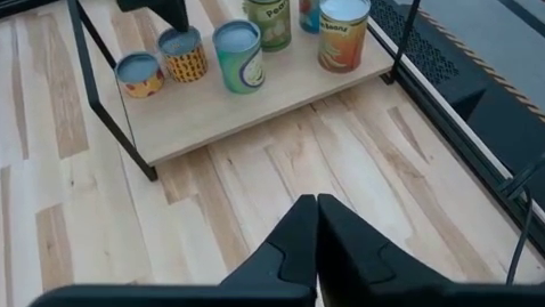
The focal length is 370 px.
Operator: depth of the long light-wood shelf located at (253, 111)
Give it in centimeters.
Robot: 54 cm.
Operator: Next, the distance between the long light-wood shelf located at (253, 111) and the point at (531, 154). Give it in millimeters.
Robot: 1395 mm.
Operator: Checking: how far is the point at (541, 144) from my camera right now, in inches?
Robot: 58 in.
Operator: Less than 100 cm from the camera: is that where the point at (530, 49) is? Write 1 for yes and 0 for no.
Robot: 0
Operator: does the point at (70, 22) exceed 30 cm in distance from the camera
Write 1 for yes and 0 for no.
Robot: 1
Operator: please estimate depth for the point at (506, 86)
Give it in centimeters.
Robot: 164 cm.
